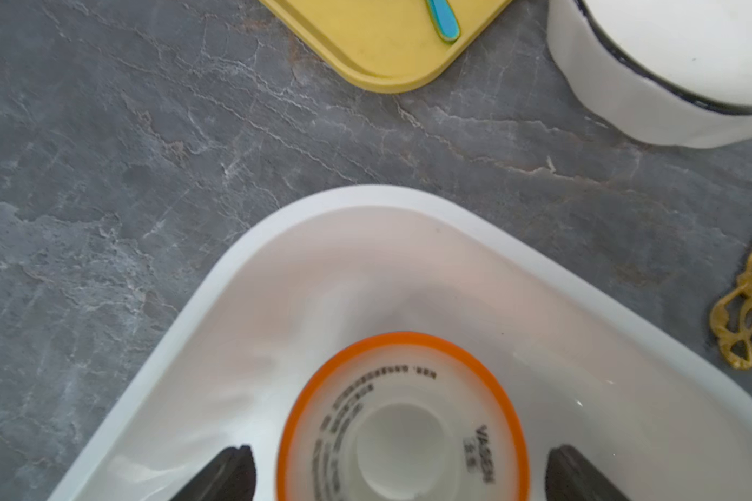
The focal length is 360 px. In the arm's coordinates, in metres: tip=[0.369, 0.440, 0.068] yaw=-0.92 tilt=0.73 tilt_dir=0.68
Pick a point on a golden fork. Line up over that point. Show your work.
Golden fork: at (743, 311)
Going straight down, the gripper lands at: (404, 429)
Offset right in the picture: about 0.140 m
Offset up in the picture: about 0.044 m
Picture right, in the arm's axes = (cos(yaw), sin(yaw)) = (cos(-0.92), sin(-0.92)) = (0.606, -0.796)
Picture up, in the arm's axes = (-sin(yaw), cos(yaw)) = (0.796, 0.606)
Move = offset right * picture right + offset up * picture up = 0.140 * (0.606, -0.796) + 0.044 * (0.796, 0.606) = (0.120, -0.085) m
Target = tip + move = (0.369, 0.440) + (0.120, -0.085) = (0.489, 0.355) m
Distance to move = sqrt(0.120^2 + (-0.085)^2) = 0.147 m
Lined up already (within 0.02 m)? 0.147 >= 0.02, so no
